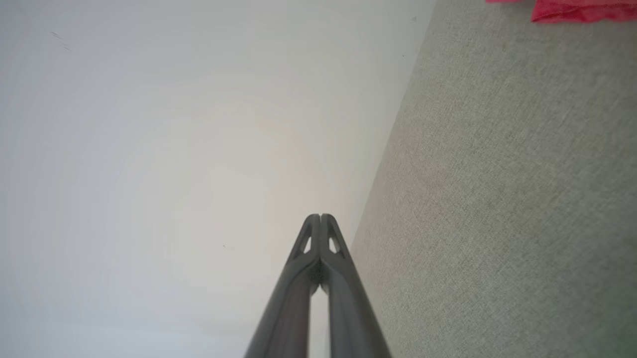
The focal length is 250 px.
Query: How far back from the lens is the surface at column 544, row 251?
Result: Approximately 0.127 metres.
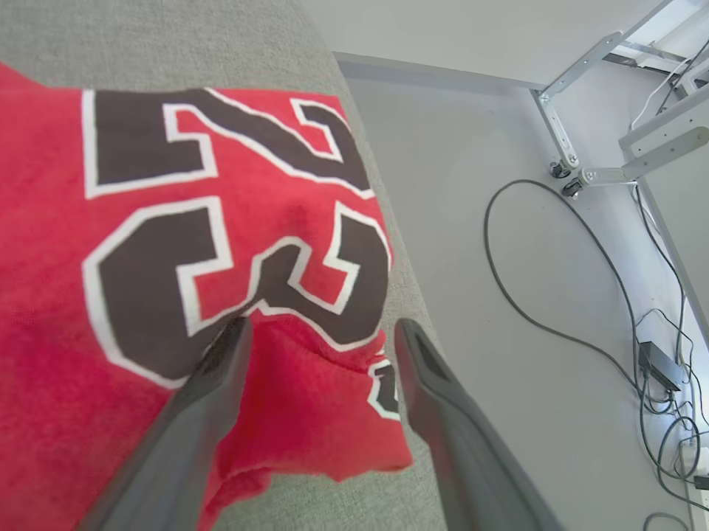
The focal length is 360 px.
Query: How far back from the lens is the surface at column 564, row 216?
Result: Approximately 0.676 metres.
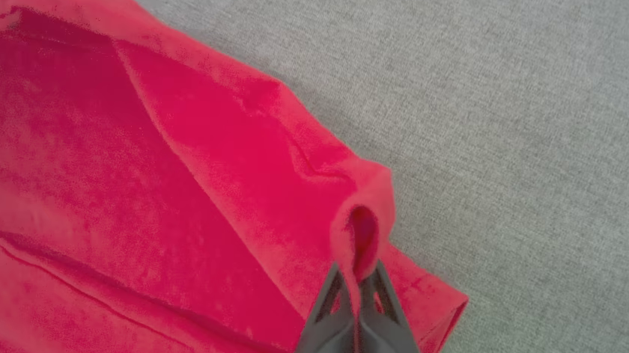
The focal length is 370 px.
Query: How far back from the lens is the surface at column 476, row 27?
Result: Approximately 0.194 metres.
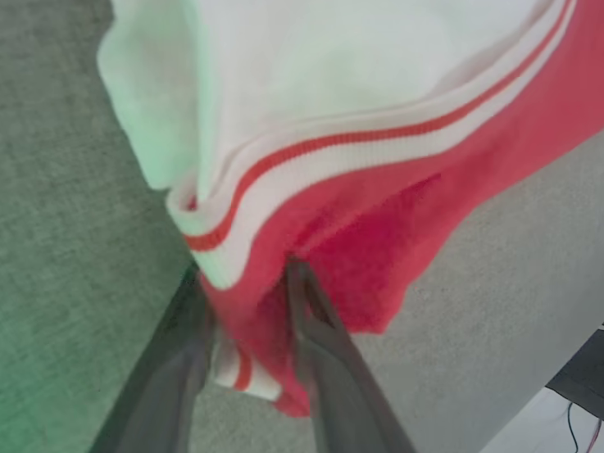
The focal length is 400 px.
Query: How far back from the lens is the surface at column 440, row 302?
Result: Approximately 0.160 metres.
